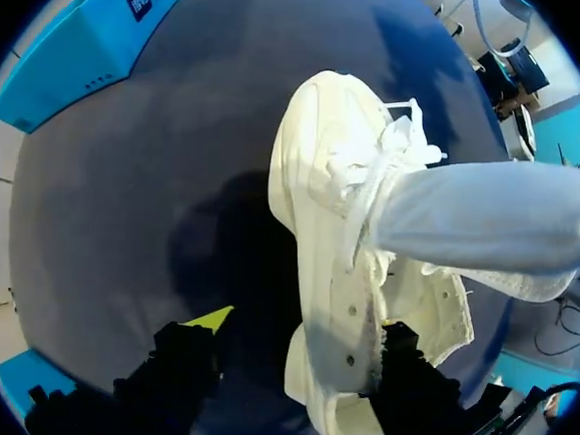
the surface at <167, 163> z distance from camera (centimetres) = 16
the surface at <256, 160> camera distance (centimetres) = 17
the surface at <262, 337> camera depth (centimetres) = 16
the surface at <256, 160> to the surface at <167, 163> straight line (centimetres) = 8
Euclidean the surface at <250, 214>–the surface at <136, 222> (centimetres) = 10
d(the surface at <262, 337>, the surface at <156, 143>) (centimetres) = 20
